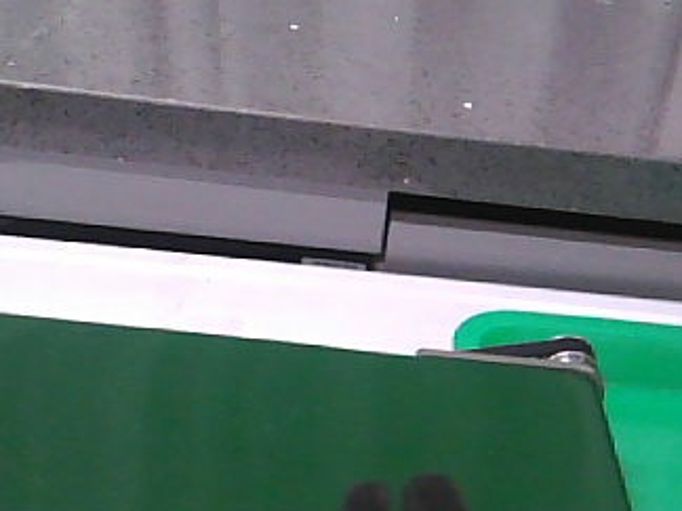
The surface at (666,171) further away than the surface at (327,444)? True or false?
true
What distance separates the surface at (222,299) from the camera in centimetres?
58.5 cm
distance from camera to the surface at (55,440) in centimetres?
36.3 cm
